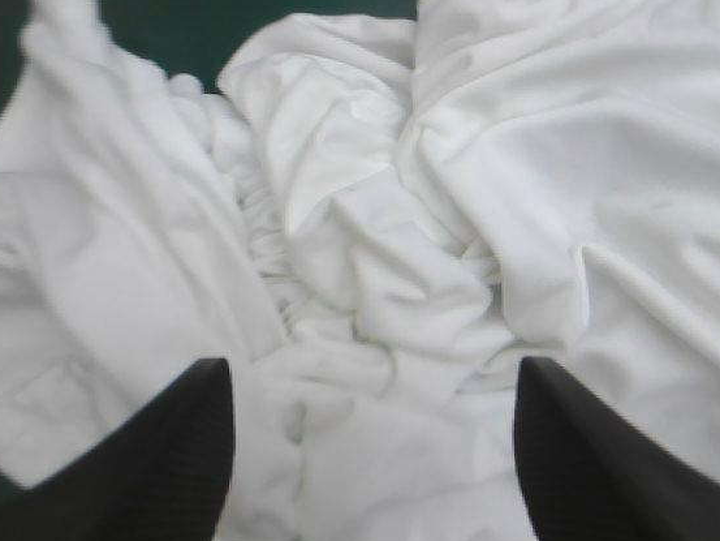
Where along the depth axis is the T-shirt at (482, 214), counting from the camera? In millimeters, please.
200
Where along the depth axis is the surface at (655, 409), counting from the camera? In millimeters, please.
214
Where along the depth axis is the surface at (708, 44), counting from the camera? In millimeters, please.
208
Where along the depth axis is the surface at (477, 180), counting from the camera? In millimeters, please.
201
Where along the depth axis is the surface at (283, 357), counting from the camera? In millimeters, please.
206
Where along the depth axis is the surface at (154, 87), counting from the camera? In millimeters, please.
226
